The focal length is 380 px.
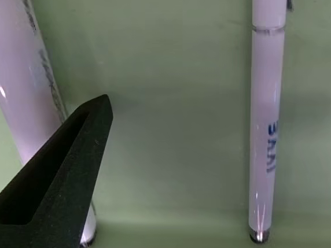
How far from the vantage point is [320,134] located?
0.123 metres

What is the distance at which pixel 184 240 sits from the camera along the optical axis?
160 mm

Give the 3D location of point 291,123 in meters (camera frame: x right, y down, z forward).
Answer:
(0.043, 0.000, 0.123)

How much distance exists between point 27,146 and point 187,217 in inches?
2.73

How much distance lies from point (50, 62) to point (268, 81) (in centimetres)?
6.8

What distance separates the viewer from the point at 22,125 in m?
0.122

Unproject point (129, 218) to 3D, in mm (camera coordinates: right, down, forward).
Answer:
(-15, 41, 164)

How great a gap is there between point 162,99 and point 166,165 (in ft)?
0.095

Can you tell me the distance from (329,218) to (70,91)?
0.111 m

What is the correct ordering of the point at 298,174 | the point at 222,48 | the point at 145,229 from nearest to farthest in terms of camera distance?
the point at 222,48, the point at 298,174, the point at 145,229

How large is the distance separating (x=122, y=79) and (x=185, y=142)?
0.103 feet

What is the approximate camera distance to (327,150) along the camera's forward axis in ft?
0.416

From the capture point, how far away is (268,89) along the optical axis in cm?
11.2

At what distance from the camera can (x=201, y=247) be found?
0.158 meters

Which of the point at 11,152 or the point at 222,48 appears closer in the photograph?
the point at 222,48

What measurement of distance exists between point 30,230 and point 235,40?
0.073 metres

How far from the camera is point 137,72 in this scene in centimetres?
12.1

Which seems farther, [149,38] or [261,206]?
[261,206]

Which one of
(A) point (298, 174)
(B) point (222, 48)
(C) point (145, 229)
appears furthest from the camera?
(C) point (145, 229)

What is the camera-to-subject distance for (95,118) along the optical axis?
11.2 cm

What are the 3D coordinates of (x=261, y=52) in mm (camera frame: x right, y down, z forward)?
(28, -21, 105)

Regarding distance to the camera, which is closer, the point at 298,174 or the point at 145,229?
the point at 298,174

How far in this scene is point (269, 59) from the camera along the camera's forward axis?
0.106 metres
